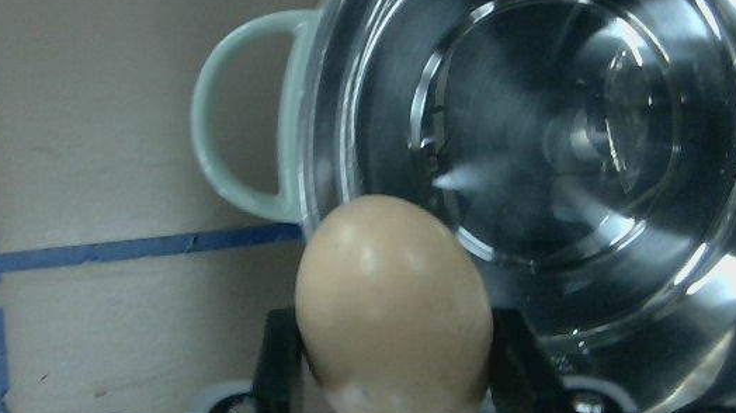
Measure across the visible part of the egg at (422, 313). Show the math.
True size ≈ 4.3 cm
Endpoints: (303, 345), (487, 297)
Size in the image = √((487 − 303)² + (345 − 297)²) = 190 px
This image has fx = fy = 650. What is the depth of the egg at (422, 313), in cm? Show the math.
Distance from the camera = focal length × true size ÷ size in the image = 650 × 4.3 ÷ 190 = 14.7 cm
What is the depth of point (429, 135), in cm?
29.4
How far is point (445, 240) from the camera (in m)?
0.15
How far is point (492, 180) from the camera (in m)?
0.30
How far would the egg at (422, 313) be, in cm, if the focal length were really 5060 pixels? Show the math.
Distance from the camera = focal length × true size ÷ size in the image = 5060 × 4.3 ÷ 190 = 114.5 cm
